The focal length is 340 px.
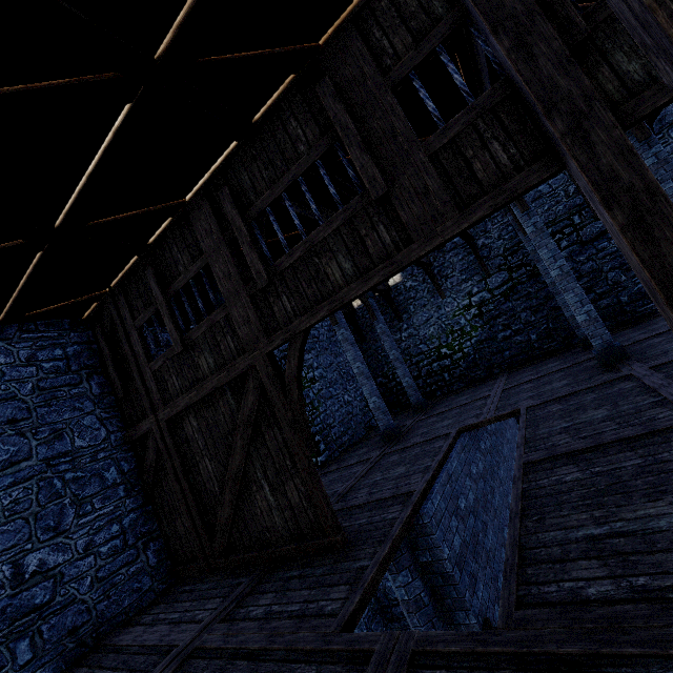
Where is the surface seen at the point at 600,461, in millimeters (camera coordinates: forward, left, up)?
(4023, -3162, -1490)

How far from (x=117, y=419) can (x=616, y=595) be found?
8277 mm

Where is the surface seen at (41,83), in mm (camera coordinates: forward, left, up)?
(3291, 2885, 2473)

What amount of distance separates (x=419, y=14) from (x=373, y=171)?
163 cm

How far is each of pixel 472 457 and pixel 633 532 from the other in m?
5.34

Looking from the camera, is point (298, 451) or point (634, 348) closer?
point (298, 451)

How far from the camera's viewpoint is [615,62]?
281cm

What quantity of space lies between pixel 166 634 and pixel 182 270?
212 inches

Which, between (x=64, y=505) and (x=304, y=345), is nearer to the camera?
(x=304, y=345)

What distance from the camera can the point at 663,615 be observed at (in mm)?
2012

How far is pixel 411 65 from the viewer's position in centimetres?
361

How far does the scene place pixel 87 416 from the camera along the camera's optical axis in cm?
684

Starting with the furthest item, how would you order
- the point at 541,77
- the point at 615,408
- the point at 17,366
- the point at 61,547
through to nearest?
1. the point at 17,366
2. the point at 61,547
3. the point at 615,408
4. the point at 541,77

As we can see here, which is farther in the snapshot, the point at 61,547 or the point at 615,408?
the point at 61,547

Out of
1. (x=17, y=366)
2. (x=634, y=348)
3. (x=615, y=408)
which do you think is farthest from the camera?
(x=634, y=348)

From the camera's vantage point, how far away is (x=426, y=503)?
538 cm

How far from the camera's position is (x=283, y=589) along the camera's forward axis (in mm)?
4500

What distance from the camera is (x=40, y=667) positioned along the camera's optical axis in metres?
4.97

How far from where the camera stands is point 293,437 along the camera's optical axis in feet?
15.8

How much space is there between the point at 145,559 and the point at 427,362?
12606 mm

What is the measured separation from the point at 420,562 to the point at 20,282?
26.3 feet

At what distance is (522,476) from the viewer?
4.46 metres

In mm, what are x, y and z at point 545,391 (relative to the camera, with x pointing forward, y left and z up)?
(8094, -5021, -1328)
